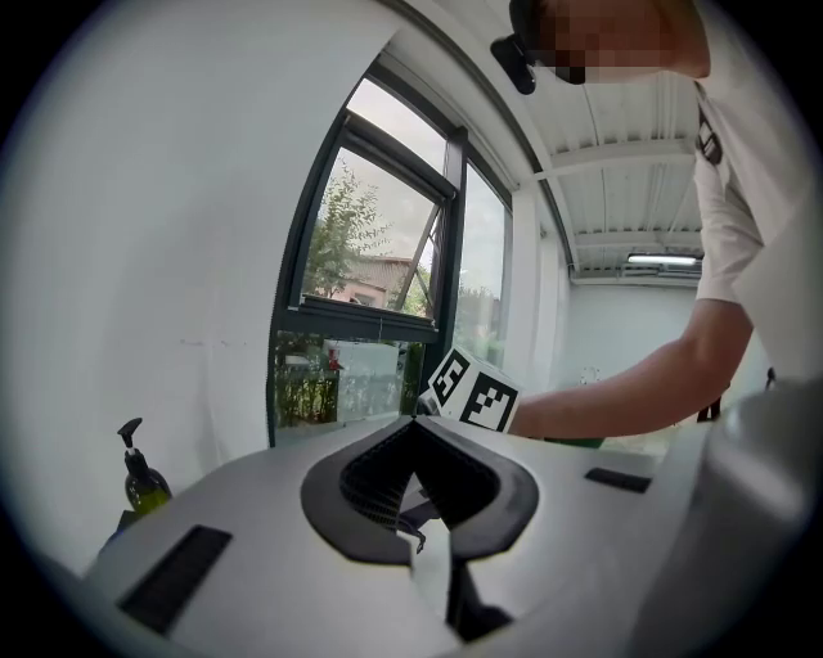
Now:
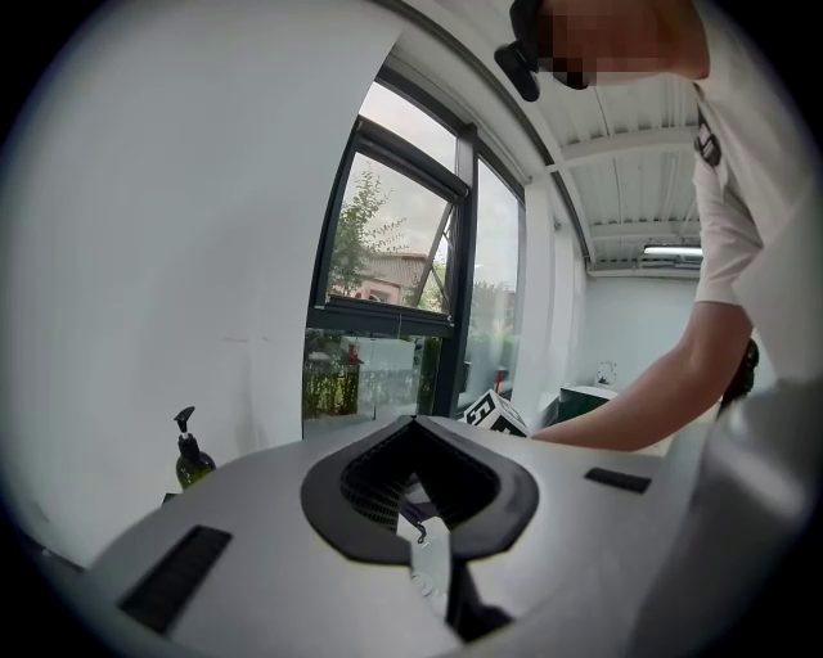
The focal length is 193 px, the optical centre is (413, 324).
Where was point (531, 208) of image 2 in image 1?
[518, 215]
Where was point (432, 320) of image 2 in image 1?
[415, 325]
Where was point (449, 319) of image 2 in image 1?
[433, 324]
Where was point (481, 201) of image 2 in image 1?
[469, 205]
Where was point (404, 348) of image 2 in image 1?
[387, 353]
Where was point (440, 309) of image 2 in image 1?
[424, 313]
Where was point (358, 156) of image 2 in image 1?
[343, 151]
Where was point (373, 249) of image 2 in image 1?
[358, 252]
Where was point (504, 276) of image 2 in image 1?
[489, 283]
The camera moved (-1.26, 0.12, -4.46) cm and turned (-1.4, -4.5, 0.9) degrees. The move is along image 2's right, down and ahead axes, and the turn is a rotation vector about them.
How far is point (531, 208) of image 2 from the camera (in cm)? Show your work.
Match in image 1: (518, 215)
Lens distortion: too large to triangulate
Depth ~ 142.5 cm
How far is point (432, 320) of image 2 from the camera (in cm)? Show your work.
Match in image 1: (415, 325)
Lens distortion: small
Corrected for the turn = (415, 325) rotated by (1.4, 4.5, -0.9) degrees = (430, 320)
Shift in x = 430 - 432 = -2 px, too small to triangulate
Depth ~ 91.4 cm
